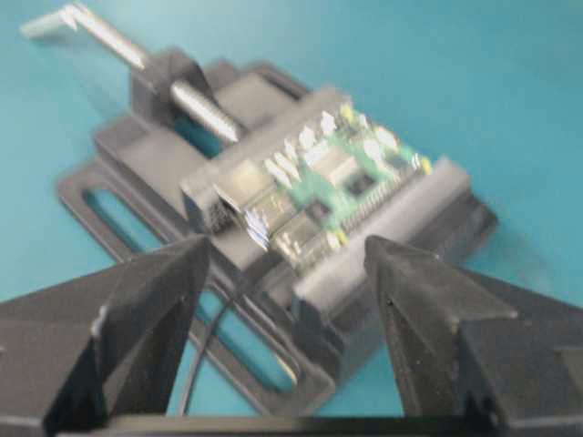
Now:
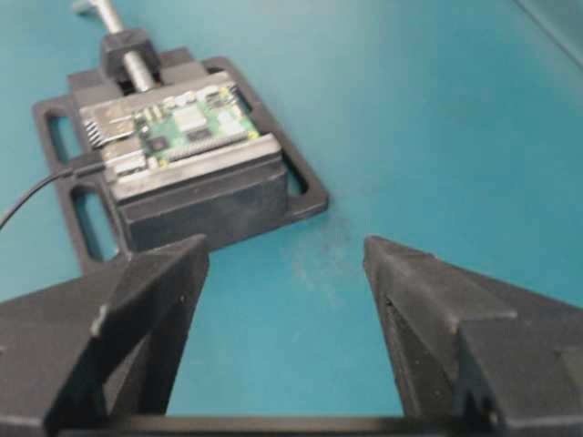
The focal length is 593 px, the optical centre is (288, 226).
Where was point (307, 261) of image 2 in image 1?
hidden
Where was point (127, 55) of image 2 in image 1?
[175, 89]
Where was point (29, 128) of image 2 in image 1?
[62, 217]
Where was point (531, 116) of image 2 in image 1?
out of view
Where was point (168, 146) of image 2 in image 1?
[330, 208]
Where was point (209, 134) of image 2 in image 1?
[371, 179]
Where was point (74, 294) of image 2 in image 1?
on the gripper
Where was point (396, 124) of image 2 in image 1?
[500, 98]
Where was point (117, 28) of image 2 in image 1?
[140, 55]
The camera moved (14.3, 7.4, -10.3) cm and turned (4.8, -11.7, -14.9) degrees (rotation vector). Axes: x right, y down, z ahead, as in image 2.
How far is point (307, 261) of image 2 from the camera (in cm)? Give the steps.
Same point in image 1: hidden, so can't triangulate
Estimated depth ≈ 36.9 cm
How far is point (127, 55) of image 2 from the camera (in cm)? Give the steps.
Same point in image 1: (175, 89)
Lens distortion: small
Corrected for the turn = (175, 89) rotated by (-4.8, 11.7, 14.9) degrees = (328, 133)
Parallax in x = 328 − 127 = 201 px
Pixels from centre = 328 − 288 = 40 px
Depth = (focal length × move right − pixels from centre × move ahead) / parallax = (593 × 14.3 − 40 × (-10.3)) / 201 = (8479.9 − (-412)) / 201 = 8891.9 / 201 = 44.2 cm
